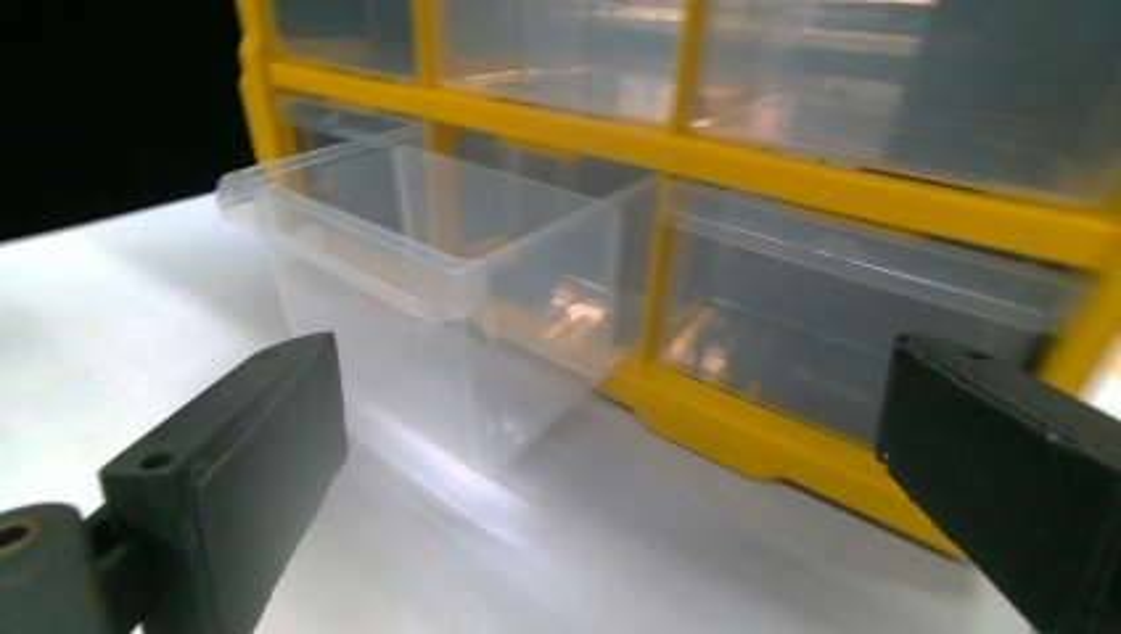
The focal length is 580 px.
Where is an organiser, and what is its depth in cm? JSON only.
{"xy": [450, 260], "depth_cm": 14.4}
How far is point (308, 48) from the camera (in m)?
0.295
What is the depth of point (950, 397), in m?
0.078
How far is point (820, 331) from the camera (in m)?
0.197
